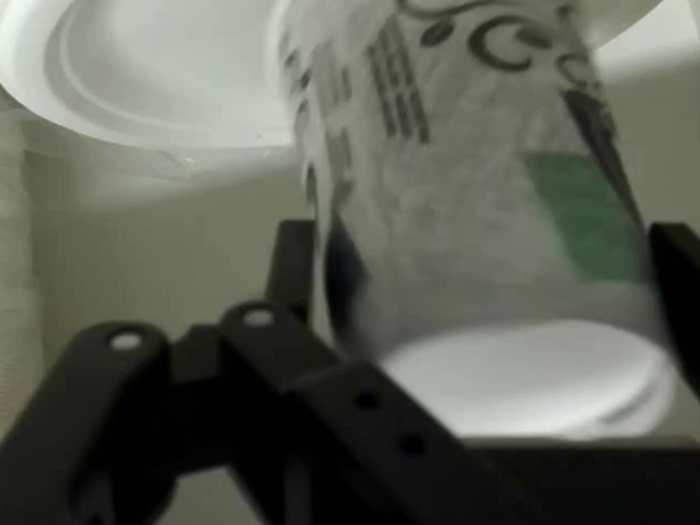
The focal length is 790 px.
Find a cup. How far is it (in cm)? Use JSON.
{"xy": [486, 288], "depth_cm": 13.5}
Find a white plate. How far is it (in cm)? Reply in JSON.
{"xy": [131, 12], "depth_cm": 24.7}
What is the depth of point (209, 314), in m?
0.422
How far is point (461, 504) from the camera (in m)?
0.075
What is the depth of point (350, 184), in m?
0.156
